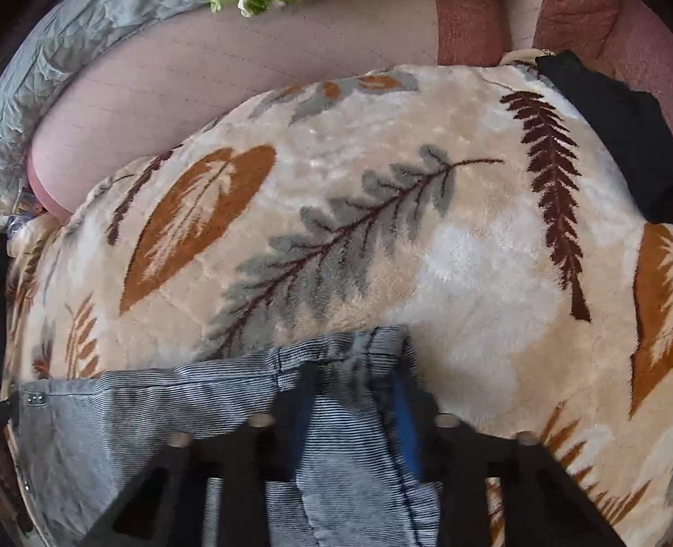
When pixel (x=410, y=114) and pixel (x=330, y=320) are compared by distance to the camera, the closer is pixel (x=330, y=320).
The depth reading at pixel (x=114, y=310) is 18.2cm.
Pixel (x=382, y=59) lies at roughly 24.0cm from the camera.
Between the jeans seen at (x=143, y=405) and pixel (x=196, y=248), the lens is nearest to the jeans seen at (x=143, y=405).
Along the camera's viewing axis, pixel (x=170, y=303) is 17.1cm out.
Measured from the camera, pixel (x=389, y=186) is 16.3cm away.
